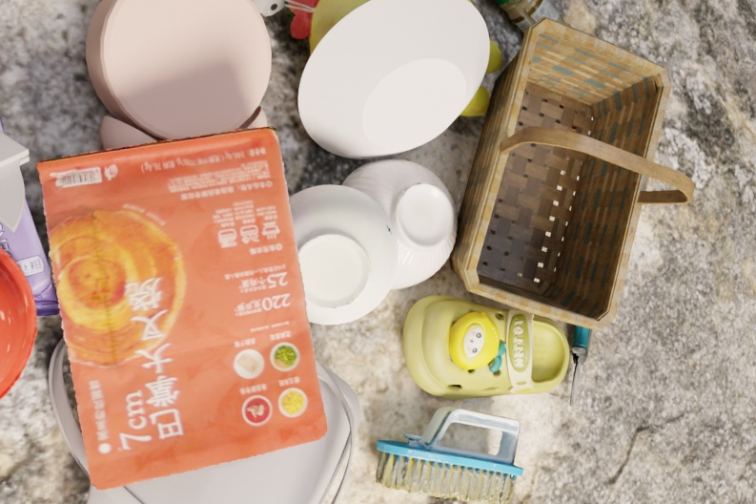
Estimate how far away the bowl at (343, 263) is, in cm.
69.2
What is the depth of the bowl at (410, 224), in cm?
76.4
